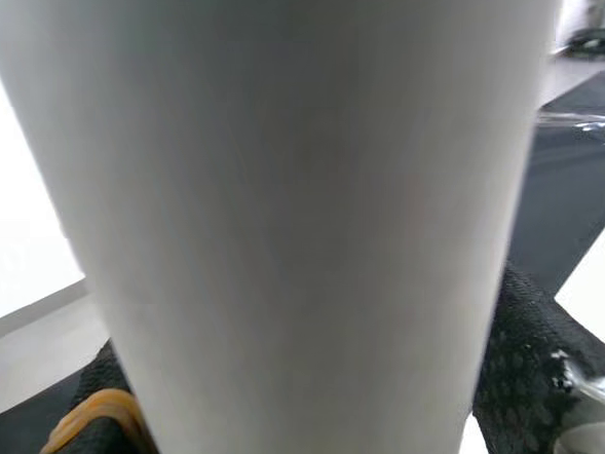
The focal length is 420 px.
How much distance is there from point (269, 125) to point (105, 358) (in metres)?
0.05

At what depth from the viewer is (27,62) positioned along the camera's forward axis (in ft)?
0.14

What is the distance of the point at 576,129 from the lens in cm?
43.7

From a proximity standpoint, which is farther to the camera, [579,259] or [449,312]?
[579,259]

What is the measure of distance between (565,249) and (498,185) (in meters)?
0.29

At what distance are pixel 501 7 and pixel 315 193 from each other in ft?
0.09

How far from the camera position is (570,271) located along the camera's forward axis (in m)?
0.28

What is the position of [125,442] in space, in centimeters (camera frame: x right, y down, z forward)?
(-2.4, 2.9, 5.6)

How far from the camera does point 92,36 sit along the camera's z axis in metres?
0.04

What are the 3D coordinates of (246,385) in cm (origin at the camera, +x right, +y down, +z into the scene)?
(-0.7, 2.1, 5.4)

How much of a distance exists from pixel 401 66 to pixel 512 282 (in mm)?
41

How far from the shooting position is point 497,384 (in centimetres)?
6.2

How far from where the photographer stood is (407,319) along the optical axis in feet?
0.17

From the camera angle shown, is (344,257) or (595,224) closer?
(344,257)

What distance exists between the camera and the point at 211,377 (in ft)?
0.18

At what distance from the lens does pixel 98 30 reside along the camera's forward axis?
0.04m

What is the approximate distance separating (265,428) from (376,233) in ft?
0.10

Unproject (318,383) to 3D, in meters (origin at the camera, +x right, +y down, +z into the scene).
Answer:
(0.002, 0.020, 0.054)

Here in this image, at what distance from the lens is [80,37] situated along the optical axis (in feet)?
0.14
